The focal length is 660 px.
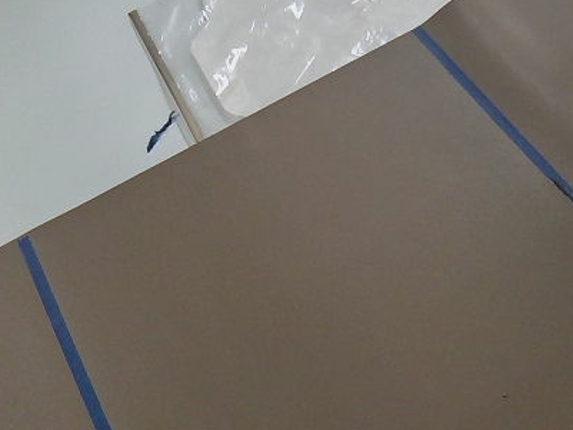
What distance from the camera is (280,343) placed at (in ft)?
1.647

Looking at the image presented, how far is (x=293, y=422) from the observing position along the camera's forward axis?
47.2cm

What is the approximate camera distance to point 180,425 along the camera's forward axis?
1.588 ft

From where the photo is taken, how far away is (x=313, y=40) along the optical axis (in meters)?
0.777

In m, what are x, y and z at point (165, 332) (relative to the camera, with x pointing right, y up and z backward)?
(-0.094, -0.091, -0.520)

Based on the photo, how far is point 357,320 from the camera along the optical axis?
0.502 metres

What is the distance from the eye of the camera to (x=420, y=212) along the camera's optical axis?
0.538 meters

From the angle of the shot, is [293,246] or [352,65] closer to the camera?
[293,246]

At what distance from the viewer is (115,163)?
28.72 inches

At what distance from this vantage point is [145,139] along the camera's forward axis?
740 mm

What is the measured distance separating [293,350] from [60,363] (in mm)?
181

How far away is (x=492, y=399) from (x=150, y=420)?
24.7 centimetres

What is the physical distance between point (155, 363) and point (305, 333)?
0.116m

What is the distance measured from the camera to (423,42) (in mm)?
620

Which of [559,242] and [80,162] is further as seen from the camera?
[80,162]

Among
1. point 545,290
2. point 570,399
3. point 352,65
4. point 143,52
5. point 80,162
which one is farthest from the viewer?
point 143,52

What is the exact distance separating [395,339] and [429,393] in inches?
1.85

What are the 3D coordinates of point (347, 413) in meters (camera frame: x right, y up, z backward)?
(0.044, -0.142, -0.470)

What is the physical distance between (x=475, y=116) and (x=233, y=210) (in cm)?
22.5

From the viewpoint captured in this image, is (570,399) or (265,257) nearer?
(570,399)

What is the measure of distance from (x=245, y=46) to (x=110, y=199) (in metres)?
0.290

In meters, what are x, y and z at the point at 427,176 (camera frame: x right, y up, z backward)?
(0.119, 0.032, -0.553)

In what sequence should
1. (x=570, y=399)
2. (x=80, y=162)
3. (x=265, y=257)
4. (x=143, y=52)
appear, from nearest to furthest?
(x=570, y=399), (x=265, y=257), (x=80, y=162), (x=143, y=52)
